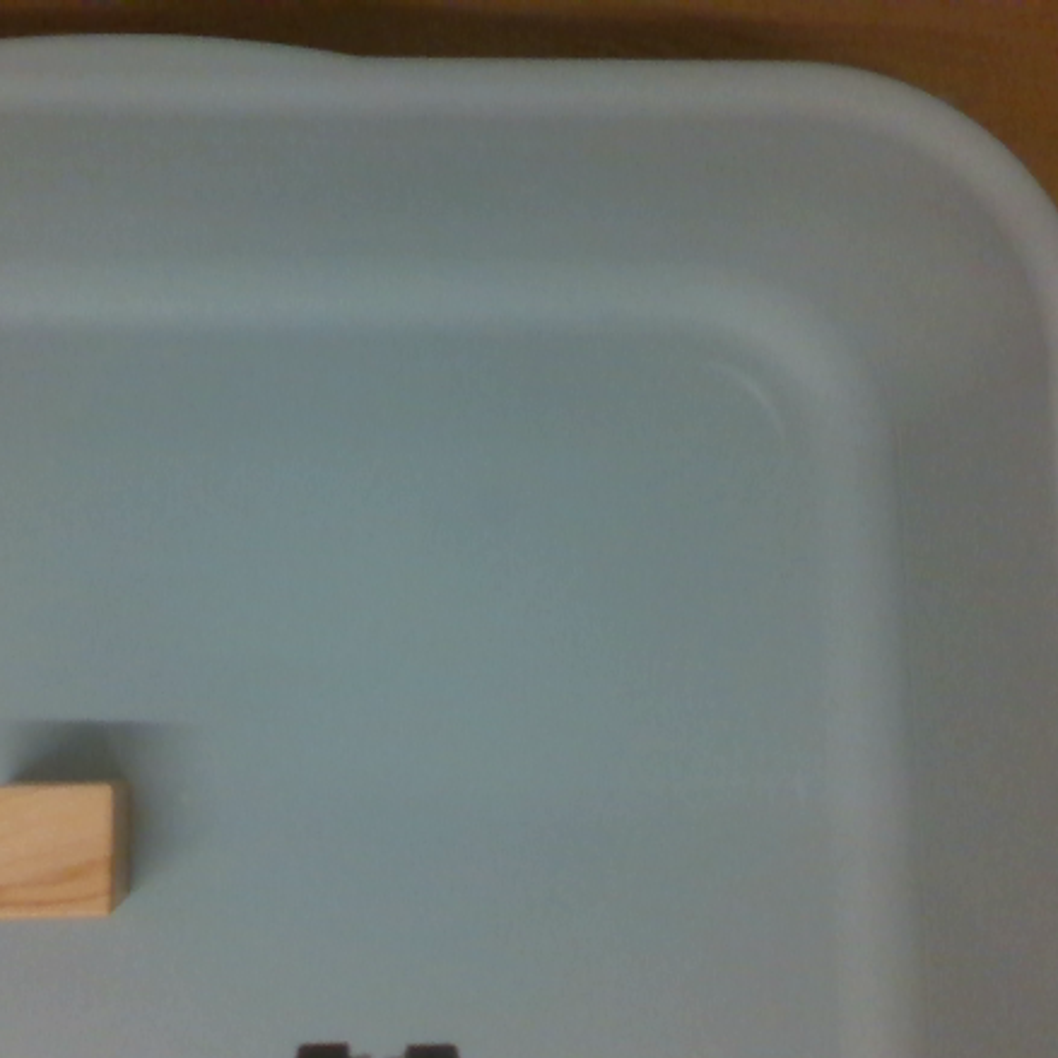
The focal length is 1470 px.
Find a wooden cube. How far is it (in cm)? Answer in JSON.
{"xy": [51, 849], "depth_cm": 49.3}
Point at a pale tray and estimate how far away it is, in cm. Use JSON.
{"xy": [950, 194], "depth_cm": 47.6}
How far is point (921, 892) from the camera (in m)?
0.53
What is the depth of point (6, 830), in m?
0.49
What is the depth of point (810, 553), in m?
0.56
